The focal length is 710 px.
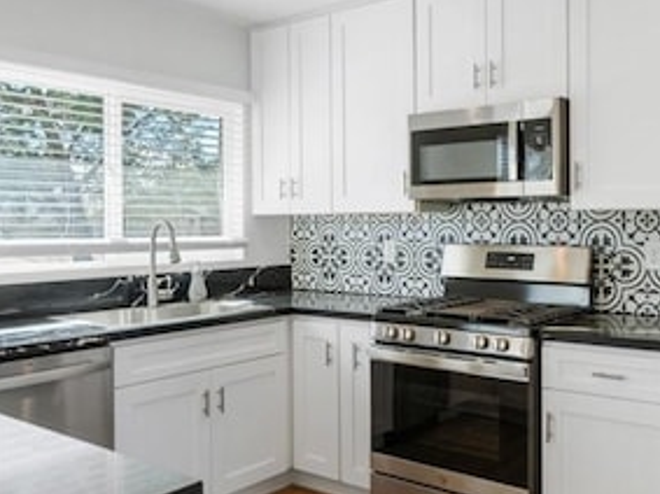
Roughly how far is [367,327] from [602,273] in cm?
105

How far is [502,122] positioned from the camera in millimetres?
2878

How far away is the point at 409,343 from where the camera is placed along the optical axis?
2.90m

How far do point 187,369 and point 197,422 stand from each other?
24 cm

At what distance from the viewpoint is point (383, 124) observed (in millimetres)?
3356

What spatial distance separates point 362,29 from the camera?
344 centimetres

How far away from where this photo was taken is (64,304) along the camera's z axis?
3209 millimetres

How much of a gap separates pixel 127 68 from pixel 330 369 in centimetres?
168

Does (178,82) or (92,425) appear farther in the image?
(178,82)

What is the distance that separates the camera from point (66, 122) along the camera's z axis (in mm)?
3265

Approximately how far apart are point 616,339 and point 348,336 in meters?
1.27

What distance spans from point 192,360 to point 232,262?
3.21 ft

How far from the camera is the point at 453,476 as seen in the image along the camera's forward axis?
2776 millimetres

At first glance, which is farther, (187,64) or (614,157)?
(187,64)

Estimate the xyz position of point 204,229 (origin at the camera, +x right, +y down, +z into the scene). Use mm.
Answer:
(-645, -91, 3819)

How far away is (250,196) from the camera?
398 cm

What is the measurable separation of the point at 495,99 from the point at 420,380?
4.03 ft

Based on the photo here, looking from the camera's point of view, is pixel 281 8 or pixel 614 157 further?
pixel 281 8

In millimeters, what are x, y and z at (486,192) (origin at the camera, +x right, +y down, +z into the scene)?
(662, -229, 2917)

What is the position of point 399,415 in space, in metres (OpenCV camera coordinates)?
(0.30, 0.71, 2.97)

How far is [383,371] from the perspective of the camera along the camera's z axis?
3.01 meters
